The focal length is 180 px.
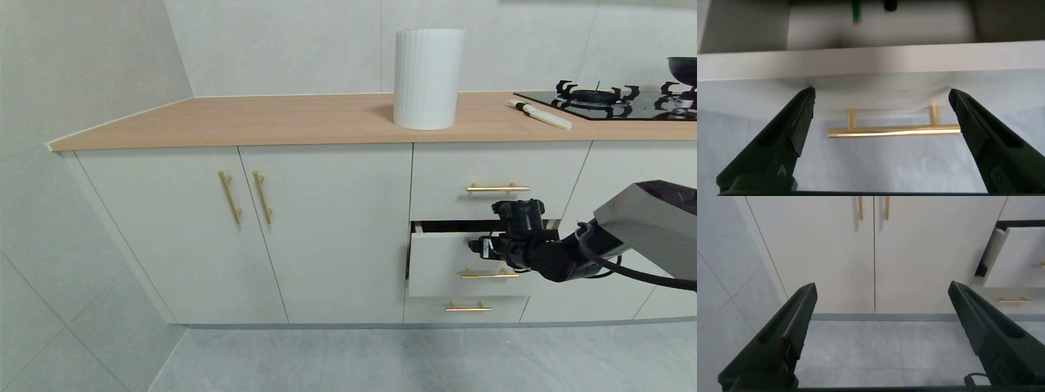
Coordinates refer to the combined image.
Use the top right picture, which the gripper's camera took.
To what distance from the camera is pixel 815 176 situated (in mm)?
625

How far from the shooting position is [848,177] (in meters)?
0.605

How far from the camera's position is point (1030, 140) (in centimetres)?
63.5

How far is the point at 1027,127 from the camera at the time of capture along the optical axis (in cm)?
64.2

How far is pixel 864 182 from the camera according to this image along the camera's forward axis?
0.618 meters

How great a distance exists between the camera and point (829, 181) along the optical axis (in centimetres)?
62.0

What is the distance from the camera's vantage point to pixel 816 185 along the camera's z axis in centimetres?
63.2
